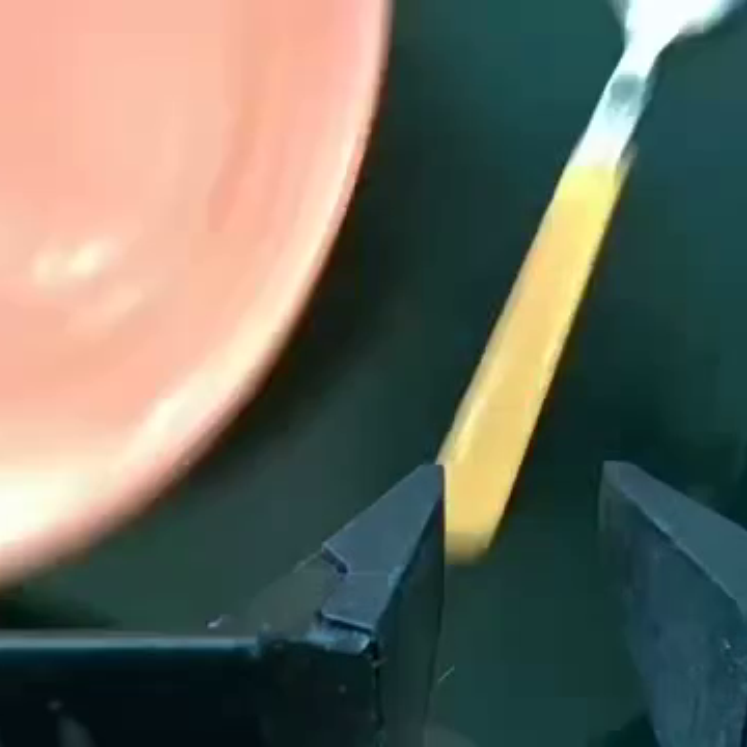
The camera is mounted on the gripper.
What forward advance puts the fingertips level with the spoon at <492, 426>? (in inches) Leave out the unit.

2.1

